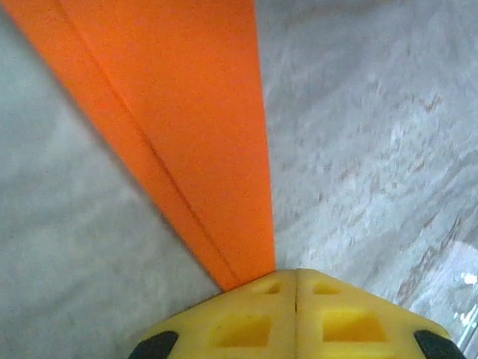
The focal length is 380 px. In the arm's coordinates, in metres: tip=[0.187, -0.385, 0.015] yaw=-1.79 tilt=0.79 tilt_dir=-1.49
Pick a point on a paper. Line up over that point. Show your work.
Paper: at (169, 63)
Going straight down, the gripper lands at: (285, 287)
Gap right in the image: about -0.028 m
Gap up in the image: about 0.055 m
Image right, in the arm's axes = (cos(yaw), sin(yaw)) = (cos(-1.79), sin(-1.79)) = (-0.217, -0.976)
Image up, in the arm's axes = (-sin(yaw), cos(yaw)) = (0.976, -0.217)
Move = gap right * image right + gap up * image up = -0.028 * (-0.217, -0.976) + 0.055 * (0.976, -0.217) = (0.060, 0.015) m
Target = tip + move = (0.187, -0.385) + (0.060, 0.015) = (0.247, -0.370) m
Length of the move = sqrt(0.060^2 + 0.015^2) = 0.062 m
Lined up before the move (within 0.02 m)? 0.062 >= 0.02, so no
